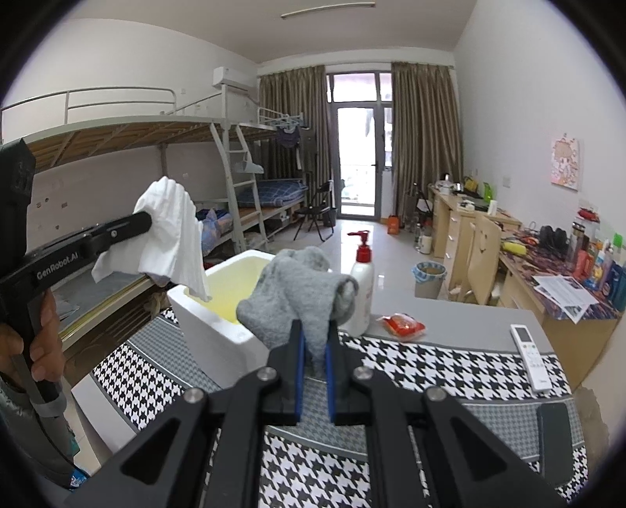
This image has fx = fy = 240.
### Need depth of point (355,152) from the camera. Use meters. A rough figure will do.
3.61 m

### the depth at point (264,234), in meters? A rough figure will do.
2.34 m

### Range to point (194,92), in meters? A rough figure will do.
2.24 m

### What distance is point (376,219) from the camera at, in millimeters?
3931 mm

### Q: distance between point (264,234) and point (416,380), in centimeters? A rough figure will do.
217 cm

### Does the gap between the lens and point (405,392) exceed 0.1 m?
no

